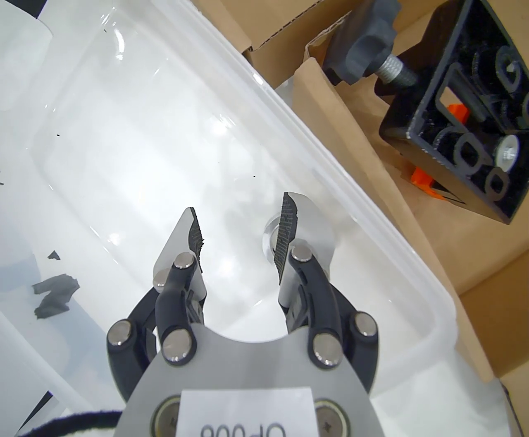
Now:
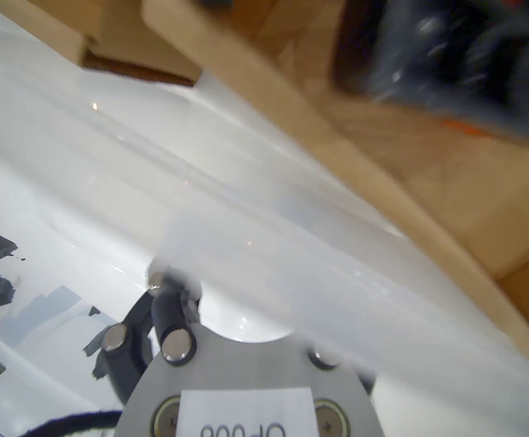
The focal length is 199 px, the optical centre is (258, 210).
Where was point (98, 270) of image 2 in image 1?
[92, 238]
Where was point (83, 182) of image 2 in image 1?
[133, 145]
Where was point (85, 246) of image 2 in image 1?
[94, 208]
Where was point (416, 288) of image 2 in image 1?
[393, 292]
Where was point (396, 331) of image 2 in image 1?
hidden
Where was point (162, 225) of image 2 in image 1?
[196, 201]
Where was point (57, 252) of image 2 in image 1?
[50, 210]
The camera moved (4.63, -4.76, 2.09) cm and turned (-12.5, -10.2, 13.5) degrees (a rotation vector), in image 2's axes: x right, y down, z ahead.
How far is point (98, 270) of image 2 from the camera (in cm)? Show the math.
Match in image 1: (92, 238)
Lens distortion: small
Corrected for the turn = (92, 238) rotated by (12.5, 10.2, -13.5) degrees = (152, 223)
Shift in x = 152 − 98 = 54 px
Pixels from centre = 152 − 258 = -106 px
Depth = (focal length × move right − pixels from centre × move ahead) ÷ shift = (199 × 4.63 − (-106) × 2.09) ÷ 54 = (921.37 − (-221.54)) ÷ 54 = 1142.91 ÷ 54 = 21.2 cm
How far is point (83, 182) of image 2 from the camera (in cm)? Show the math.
Match in image 1: (133, 145)
Lens distortion: too large to triangulate
Depth ≈ 15.1 cm
